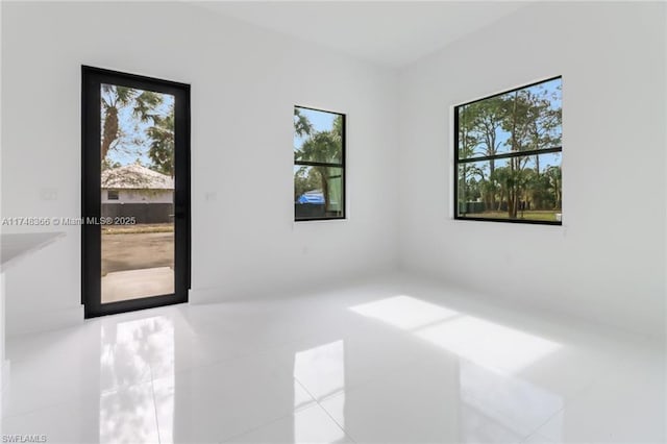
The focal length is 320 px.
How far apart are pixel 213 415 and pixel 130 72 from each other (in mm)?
3113

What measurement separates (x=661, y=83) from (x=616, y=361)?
2.18 meters

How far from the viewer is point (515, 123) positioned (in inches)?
143

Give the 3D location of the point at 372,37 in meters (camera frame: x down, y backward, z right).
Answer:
(-2.28, -3.98, 0.48)

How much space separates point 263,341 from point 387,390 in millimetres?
1087

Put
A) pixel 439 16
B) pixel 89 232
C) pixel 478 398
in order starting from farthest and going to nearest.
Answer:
pixel 439 16
pixel 89 232
pixel 478 398

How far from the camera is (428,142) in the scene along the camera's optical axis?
14.8ft

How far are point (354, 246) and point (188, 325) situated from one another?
2443 mm

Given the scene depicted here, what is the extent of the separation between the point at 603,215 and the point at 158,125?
14.3 ft

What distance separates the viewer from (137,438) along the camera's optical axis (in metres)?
1.49

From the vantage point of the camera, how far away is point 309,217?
4.33 metres

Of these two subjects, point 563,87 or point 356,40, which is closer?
point 563,87

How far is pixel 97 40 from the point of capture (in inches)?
116

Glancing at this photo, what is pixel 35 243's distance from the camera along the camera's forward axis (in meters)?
1.33

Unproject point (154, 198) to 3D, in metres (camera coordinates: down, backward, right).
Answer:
(-0.24, -3.31, -1.83)

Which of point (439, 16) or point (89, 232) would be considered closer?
point (89, 232)

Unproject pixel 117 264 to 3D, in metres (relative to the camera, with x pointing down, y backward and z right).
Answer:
(0.41, -3.17, -2.12)

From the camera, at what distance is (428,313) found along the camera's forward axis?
10.4 feet

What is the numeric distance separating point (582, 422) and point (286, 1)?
4029mm

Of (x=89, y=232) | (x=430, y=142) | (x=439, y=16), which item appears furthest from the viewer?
(x=430, y=142)

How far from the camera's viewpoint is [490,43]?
12.2ft

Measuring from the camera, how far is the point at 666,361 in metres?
2.24

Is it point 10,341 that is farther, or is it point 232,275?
point 232,275
